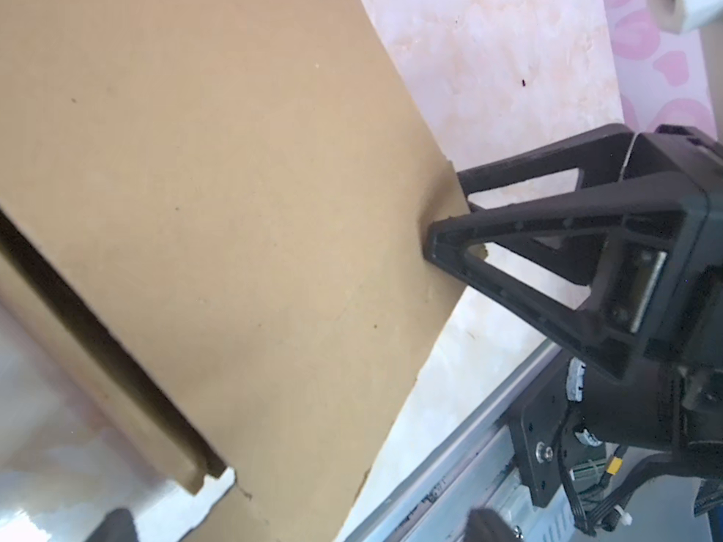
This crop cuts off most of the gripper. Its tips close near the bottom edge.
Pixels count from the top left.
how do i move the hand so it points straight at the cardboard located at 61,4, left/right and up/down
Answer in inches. left 2.0, up 3.4
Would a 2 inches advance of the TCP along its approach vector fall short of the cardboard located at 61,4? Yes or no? Yes
